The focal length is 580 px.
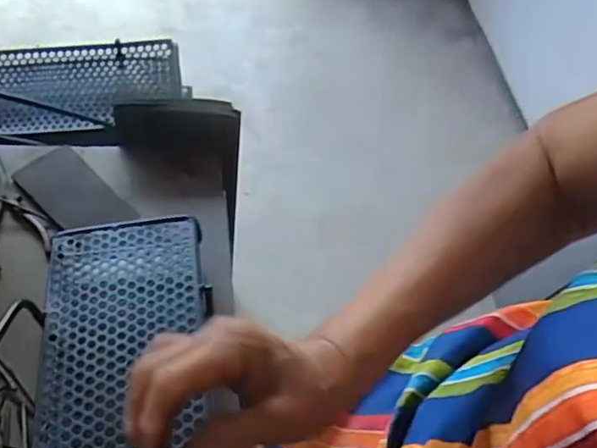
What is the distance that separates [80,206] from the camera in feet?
2.203

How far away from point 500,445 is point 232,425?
0.543 feet

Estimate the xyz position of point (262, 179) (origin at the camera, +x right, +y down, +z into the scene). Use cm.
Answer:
(-10.7, -10.7, 153.4)

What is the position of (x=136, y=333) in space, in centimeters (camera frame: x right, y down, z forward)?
(-14.2, 9.5, 47.7)

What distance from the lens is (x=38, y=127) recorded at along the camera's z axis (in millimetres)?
835

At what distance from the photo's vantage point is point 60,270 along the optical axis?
52.4 cm

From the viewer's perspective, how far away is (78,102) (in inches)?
33.90

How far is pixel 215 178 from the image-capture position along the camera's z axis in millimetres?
738

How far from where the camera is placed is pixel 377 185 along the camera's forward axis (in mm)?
1686

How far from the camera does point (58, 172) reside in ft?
2.259

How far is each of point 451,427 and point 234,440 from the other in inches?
7.67

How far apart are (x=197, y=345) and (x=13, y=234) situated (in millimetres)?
456

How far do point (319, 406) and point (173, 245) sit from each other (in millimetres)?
290

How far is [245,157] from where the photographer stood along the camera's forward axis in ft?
5.085

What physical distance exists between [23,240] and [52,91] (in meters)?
0.316

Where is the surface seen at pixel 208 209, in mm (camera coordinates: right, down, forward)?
(-115, -15, 709)

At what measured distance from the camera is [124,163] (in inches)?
29.16

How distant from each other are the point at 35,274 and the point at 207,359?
1.393 ft
